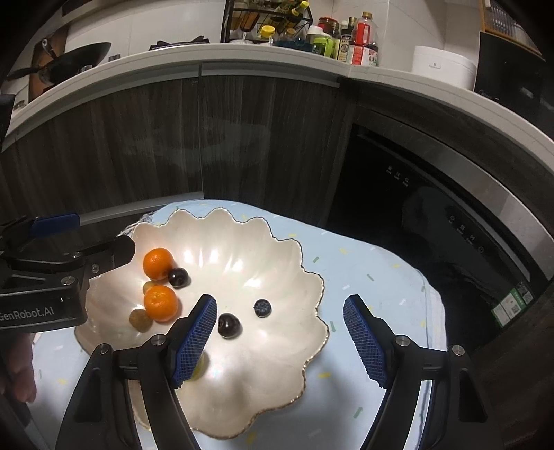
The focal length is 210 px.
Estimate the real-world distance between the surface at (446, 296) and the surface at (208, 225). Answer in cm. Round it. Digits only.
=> 47
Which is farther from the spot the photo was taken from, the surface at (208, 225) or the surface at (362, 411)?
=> surface at (208, 225)
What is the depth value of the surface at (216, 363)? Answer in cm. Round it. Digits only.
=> 20
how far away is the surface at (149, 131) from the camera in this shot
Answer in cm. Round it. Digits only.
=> 38
